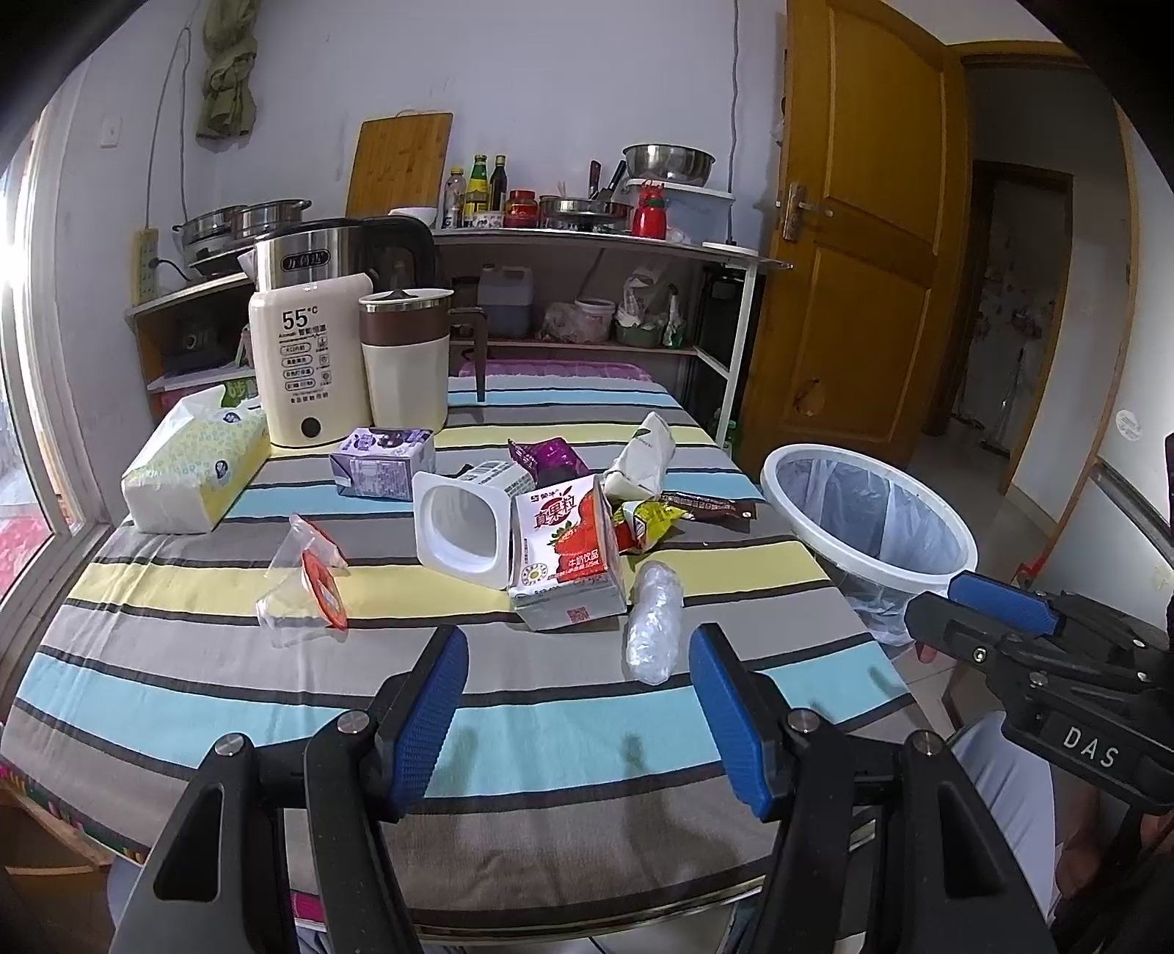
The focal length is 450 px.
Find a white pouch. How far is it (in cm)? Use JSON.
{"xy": [646, 456], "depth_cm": 31.7}
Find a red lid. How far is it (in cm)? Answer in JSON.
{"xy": [312, 580], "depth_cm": 19.3}
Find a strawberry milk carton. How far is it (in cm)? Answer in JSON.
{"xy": [569, 551], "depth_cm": 22.1}
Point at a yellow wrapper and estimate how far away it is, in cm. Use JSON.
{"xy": [646, 522], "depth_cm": 27.6}
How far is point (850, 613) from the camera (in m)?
0.256
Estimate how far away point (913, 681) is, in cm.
78.4
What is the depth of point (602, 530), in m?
0.220
